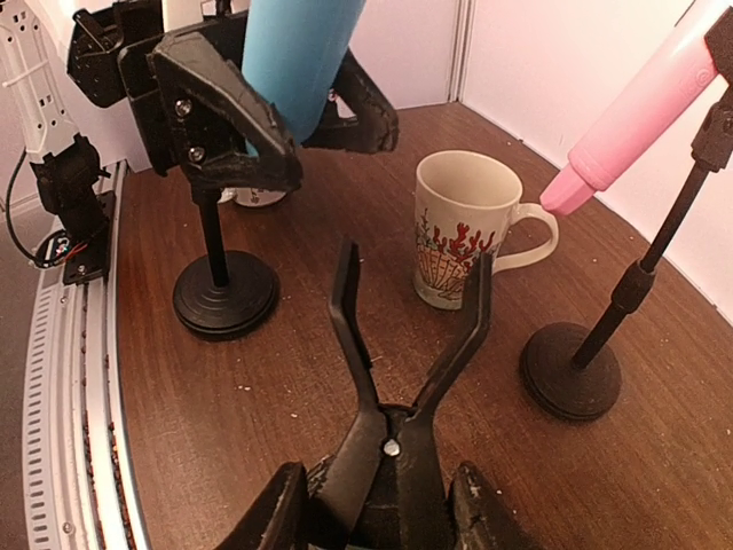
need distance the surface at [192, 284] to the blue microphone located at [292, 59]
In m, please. 0.341 m
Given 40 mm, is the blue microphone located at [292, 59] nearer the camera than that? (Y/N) N
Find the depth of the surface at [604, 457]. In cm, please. 28.0 cm
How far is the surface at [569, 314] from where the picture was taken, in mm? 396 mm
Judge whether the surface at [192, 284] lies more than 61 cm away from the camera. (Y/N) N
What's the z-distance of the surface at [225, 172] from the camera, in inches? 5.3 in
